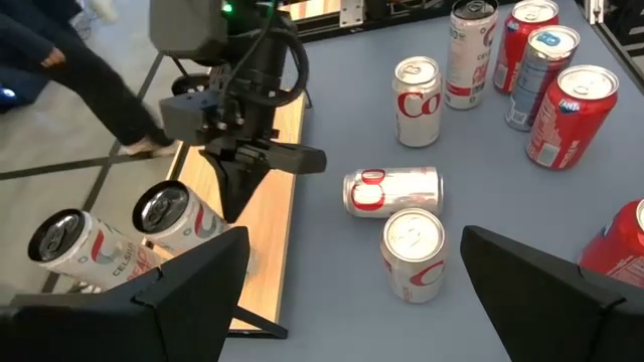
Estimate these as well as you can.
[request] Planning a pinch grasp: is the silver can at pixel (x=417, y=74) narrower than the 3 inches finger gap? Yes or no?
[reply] Yes
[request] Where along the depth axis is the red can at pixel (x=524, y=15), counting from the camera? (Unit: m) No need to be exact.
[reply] Roughly 0.45 metres
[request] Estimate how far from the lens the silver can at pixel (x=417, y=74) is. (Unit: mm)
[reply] Roughly 431 millimetres
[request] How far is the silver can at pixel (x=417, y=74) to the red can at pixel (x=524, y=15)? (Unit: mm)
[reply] Roughly 180 millimetres
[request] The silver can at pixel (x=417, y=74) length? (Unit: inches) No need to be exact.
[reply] Roughly 5 inches
